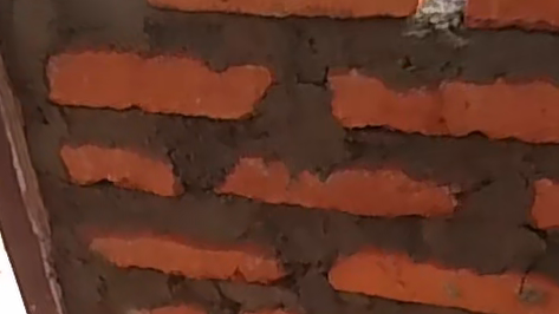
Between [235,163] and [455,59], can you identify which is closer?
[455,59]

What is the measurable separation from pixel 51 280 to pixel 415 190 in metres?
0.35

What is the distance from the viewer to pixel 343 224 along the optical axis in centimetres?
55.8

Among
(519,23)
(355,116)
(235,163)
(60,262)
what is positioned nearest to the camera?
(519,23)

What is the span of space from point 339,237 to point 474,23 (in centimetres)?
19.5

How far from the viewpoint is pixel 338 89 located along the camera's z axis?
0.50 metres

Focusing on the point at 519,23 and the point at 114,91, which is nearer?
the point at 519,23

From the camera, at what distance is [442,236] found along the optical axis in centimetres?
53.5

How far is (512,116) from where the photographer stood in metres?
0.47

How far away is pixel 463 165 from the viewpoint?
0.50 metres

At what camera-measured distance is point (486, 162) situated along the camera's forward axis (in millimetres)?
500

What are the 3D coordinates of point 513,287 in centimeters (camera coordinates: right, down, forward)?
(17.4, 9.8, 53.7)

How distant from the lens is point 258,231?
1.885 feet

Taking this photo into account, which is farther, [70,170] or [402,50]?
[70,170]

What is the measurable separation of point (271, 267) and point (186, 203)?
0.09 m

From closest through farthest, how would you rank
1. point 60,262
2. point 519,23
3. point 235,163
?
point 519,23 → point 235,163 → point 60,262

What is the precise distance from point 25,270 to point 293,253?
0.26m

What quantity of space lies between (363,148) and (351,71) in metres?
0.06

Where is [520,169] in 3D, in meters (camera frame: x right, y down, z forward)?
(0.163, 0.009, 0.495)

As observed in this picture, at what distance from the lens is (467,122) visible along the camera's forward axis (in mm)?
484

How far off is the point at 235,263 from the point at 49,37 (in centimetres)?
22.9

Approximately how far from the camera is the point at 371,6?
464 millimetres

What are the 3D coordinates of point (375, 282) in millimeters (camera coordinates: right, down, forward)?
(76, 101, 575)
